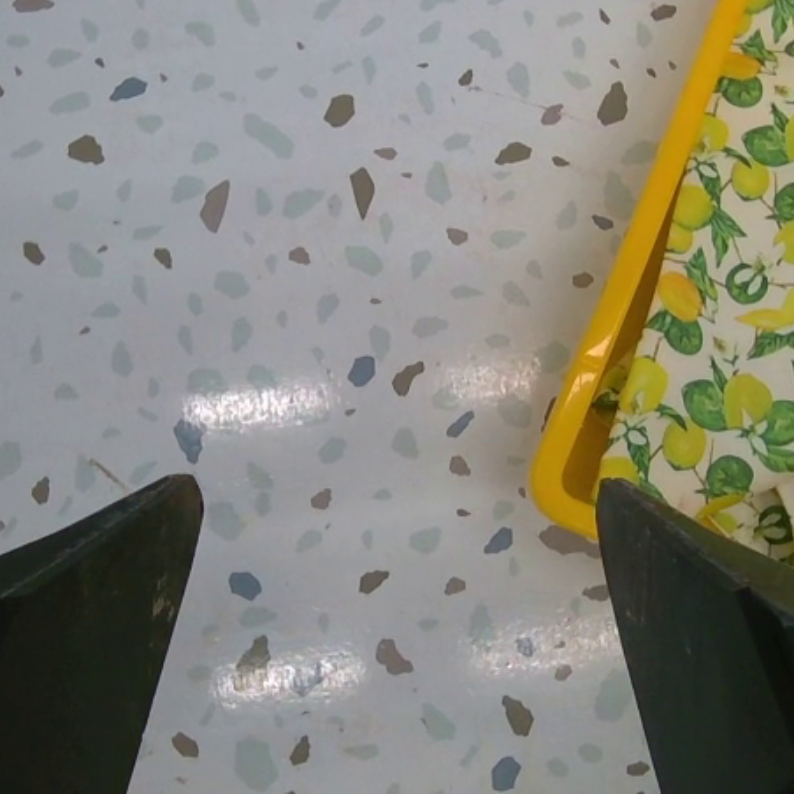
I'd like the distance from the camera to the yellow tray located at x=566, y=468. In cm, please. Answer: Estimated at 27.2 centimetres.
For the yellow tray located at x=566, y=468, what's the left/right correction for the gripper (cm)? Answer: It's 6.1 centimetres right.
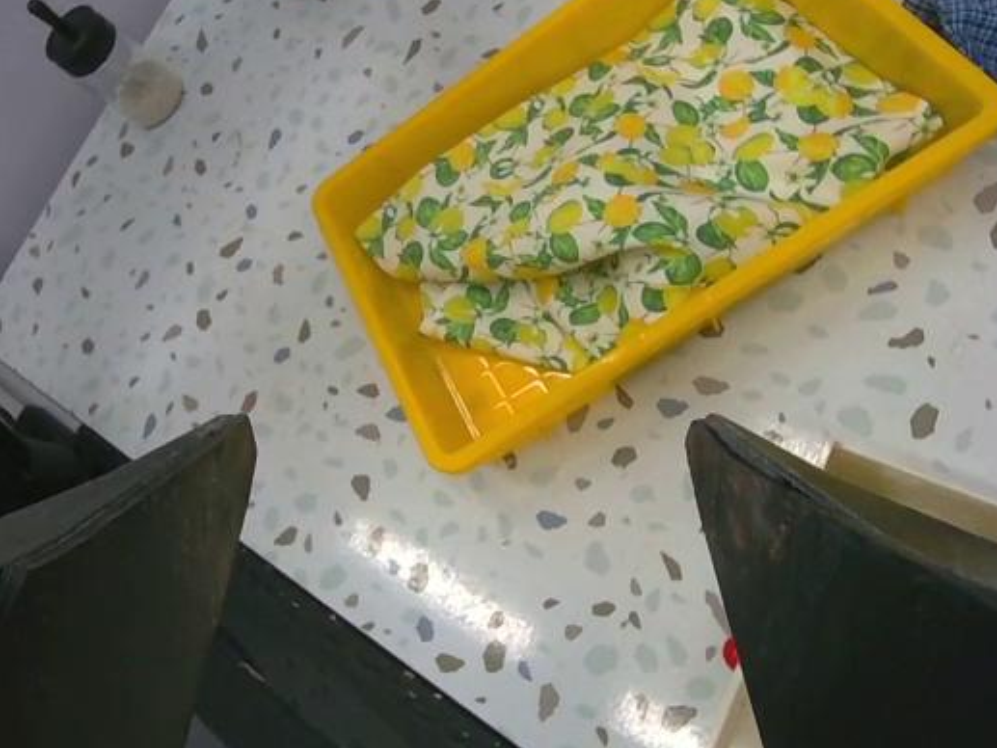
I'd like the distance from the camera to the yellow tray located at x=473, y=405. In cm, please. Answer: Estimated at 51.8 centimetres.
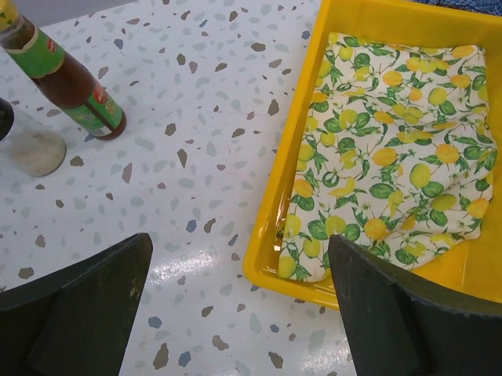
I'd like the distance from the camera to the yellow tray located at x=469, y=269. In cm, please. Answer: Estimated at 32.7 centimetres.
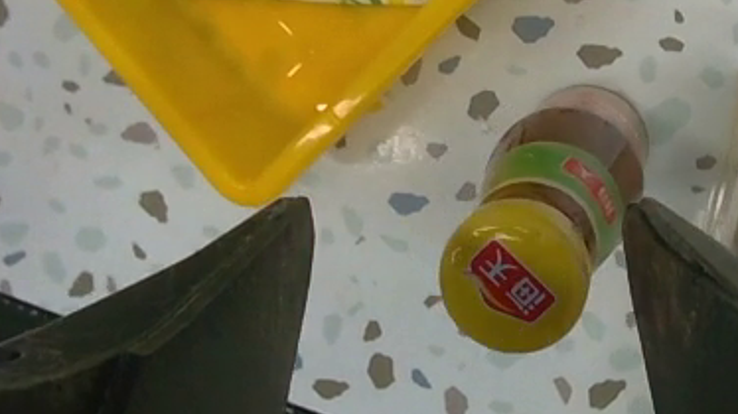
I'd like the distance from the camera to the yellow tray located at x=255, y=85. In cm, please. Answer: Estimated at 38.0 centimetres.
